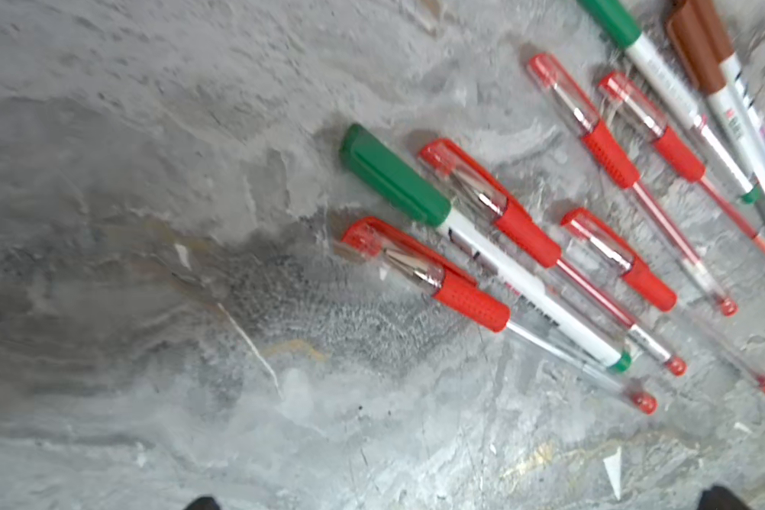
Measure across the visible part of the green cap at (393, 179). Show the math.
Physical span: about 4.2 cm
Edge pixels: (344, 138), (443, 220)
Span in the image = sqrt((443 - 344)^2 + (220 - 138)^2) = 129 px
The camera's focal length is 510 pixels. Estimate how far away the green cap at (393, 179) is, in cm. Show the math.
Distance from the camera = focal length * physical span / span in the image = 510 * 4.2 / 129 = 16.6 cm
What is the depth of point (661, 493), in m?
0.230
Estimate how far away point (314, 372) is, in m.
0.165
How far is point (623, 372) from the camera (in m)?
0.216
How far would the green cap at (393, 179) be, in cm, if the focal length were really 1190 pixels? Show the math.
Distance from the camera = focal length * physical span / span in the image = 1190 * 4.2 / 129 = 38.7 cm
